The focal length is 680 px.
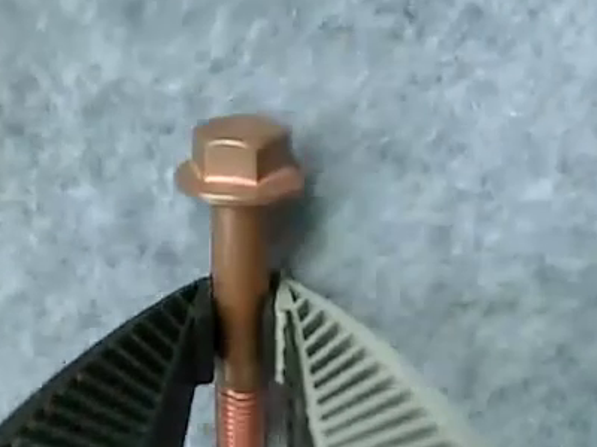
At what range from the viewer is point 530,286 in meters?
0.13

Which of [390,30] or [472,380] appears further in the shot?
[472,380]

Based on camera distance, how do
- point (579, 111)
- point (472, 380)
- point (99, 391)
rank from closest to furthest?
point (99, 391) < point (579, 111) < point (472, 380)

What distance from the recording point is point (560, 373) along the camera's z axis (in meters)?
0.14

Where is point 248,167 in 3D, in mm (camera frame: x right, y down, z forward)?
(-8, -9, 104)

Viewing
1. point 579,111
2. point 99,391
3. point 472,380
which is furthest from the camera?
point 472,380

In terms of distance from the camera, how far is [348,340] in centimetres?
10.8

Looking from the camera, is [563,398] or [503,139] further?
[563,398]

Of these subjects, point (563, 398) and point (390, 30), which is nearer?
point (390, 30)

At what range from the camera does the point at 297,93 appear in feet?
0.38

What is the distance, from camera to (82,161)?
119 millimetres

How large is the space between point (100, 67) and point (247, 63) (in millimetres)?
25

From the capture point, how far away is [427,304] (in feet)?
0.44

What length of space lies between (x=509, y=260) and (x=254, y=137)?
0.187ft

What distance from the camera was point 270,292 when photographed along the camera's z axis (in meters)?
0.12

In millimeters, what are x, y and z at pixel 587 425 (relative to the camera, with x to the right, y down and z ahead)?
(60, 42, 151)

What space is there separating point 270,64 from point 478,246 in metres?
0.05

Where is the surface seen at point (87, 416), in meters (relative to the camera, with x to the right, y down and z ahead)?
(-0.029, 0.026, 0.092)

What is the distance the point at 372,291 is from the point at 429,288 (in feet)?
0.04

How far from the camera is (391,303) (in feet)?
0.44

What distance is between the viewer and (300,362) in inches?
4.03

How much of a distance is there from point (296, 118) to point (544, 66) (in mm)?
41
